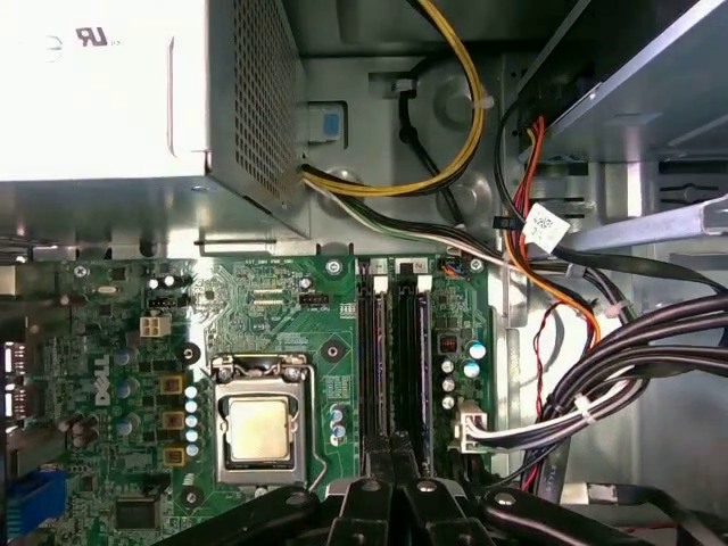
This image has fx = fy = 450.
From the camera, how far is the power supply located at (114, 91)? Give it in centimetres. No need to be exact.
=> 9
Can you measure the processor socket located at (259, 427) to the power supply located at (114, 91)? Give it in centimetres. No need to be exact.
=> 18
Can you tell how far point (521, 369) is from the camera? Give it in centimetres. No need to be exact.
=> 24
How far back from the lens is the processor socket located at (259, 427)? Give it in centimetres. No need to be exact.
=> 23
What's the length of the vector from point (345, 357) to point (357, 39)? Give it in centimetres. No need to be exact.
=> 16
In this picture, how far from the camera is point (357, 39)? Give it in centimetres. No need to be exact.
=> 23
